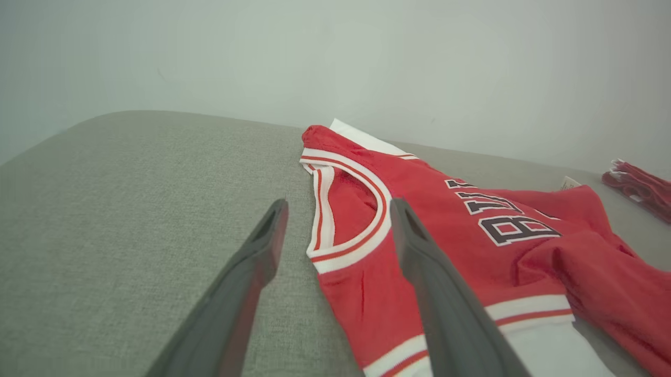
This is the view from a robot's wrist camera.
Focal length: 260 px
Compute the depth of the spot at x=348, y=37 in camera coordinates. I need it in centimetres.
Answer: 48.0 cm.
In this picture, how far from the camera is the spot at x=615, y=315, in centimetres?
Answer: Its depth is about 16.7 cm.
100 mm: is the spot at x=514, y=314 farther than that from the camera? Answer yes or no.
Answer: Yes.
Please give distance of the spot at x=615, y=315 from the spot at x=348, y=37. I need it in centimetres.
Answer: I'd say 53.1 cm.
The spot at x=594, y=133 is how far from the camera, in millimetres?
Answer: Approximately 608 mm.
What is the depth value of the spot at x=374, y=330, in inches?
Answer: It's roughly 6.0 in from the lens.
